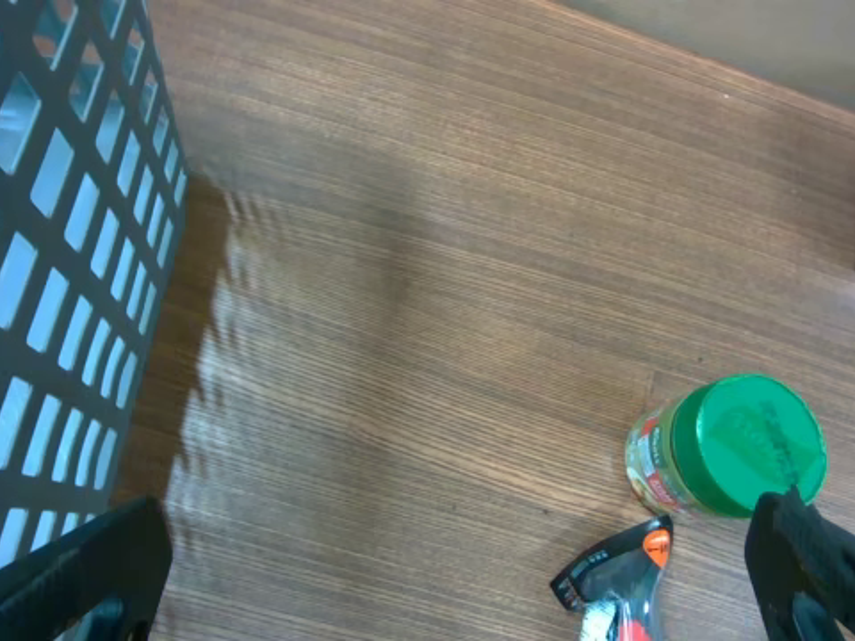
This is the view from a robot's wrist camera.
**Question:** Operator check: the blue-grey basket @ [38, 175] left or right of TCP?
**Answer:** Hmm, left.

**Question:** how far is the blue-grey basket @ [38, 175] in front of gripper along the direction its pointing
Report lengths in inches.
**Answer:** That'd be 3.9 inches.

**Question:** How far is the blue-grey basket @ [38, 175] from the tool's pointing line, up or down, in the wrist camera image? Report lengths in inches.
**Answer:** 1.4 inches up.

